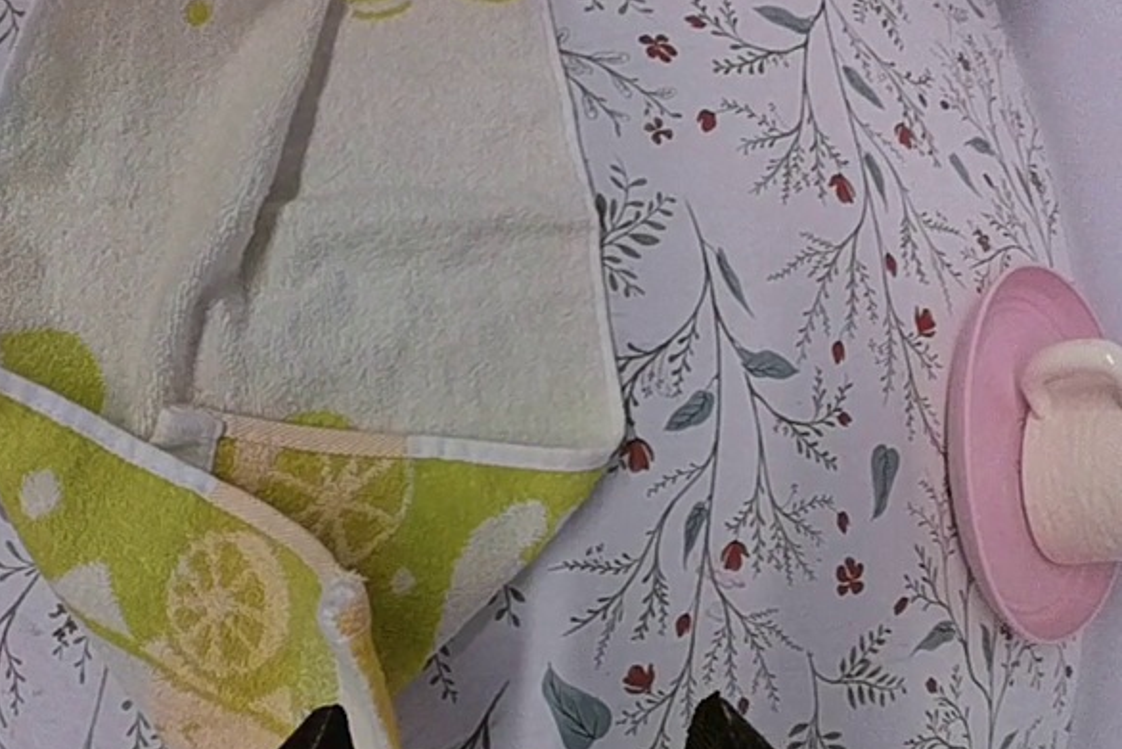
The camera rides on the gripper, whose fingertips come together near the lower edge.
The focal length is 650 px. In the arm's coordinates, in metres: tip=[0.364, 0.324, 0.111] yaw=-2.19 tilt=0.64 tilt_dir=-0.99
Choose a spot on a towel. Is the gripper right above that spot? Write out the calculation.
Towel: at (272, 309)
Spot straight below the gripper: (437, 627)
Offset right in the picture ≈ -0.050 m
Offset up in the picture ≈ 0.097 m
Picture right, in the arm's axes = (cos(yaw), sin(yaw)) = (cos(-2.19), sin(-2.19)) = (-0.580, -0.814)
Picture up, in the arm's axes = (-sin(yaw), cos(yaw)) = (0.814, -0.580)
Move = offset right · picture right + offset up · picture up = -0.050 · (-0.580, -0.814) + 0.097 · (0.814, -0.580) = (0.108, -0.016) m
New position = tip + move = (0.364, 0.324) + (0.108, -0.016) = (0.472, 0.308) m
Distance to move = √(0.108² + (-0.016)²) = 0.109 m
Lined up (within 0.02 m)? 0.109 ≥ 0.02, so no
